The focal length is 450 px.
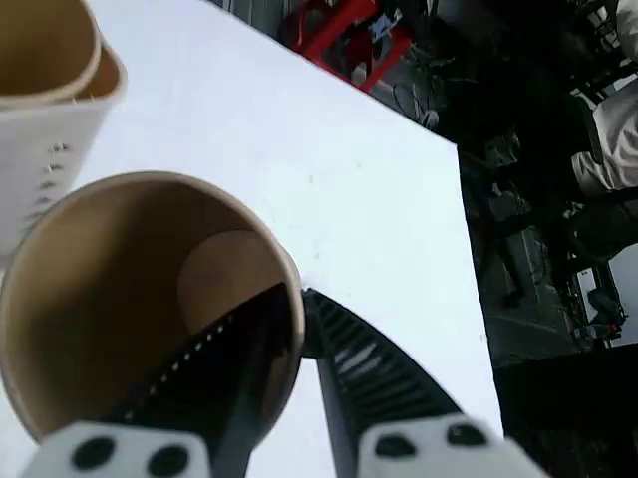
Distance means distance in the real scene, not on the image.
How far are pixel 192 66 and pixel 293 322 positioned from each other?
34.2 centimetres

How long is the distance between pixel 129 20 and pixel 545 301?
1860mm

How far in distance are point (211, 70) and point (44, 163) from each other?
10.33 inches

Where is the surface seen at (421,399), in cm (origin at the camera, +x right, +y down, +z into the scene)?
(2.1, 3.3, 9.1)

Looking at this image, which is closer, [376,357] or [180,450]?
[180,450]

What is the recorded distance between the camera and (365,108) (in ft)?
1.722

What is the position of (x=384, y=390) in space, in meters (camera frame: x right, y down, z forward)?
(0.015, 0.032, 0.094)

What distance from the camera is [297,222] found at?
0.403 meters

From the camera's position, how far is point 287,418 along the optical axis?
329 millimetres

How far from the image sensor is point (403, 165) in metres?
0.523

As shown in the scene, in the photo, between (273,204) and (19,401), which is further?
(273,204)

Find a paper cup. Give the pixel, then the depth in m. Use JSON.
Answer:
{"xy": [100, 279], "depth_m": 0.157}

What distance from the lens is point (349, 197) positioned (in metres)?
0.452

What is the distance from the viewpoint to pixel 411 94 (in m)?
1.817

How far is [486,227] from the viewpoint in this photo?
169.6 centimetres

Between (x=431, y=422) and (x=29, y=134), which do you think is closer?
(x=431, y=422)

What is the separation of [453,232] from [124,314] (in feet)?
1.402

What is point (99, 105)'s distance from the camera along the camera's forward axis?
0.539 ft
